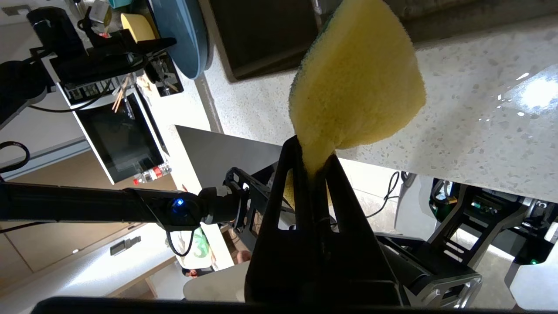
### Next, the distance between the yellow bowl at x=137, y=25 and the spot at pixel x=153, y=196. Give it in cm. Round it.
44 cm

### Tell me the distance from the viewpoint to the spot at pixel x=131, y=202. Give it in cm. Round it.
52 cm

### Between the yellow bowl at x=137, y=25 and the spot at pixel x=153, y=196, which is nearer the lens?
the spot at pixel x=153, y=196

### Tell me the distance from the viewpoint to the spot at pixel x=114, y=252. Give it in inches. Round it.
111 in

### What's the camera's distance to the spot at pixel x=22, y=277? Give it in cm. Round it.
252 cm

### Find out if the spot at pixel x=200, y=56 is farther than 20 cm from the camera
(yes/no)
yes

